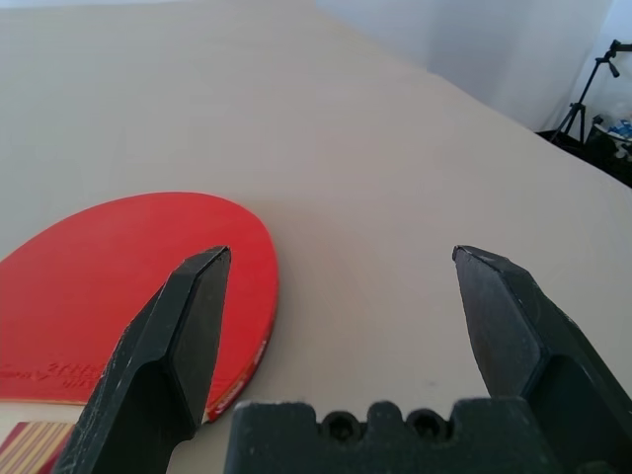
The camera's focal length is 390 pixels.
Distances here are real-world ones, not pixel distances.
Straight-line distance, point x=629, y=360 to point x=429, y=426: 15.5 cm.
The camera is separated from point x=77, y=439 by 6.1 cm.
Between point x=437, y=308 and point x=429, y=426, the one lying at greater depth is point x=437, y=308.
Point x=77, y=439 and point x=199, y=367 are 3.1 cm apart.
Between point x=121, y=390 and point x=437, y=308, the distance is 15.2 cm.
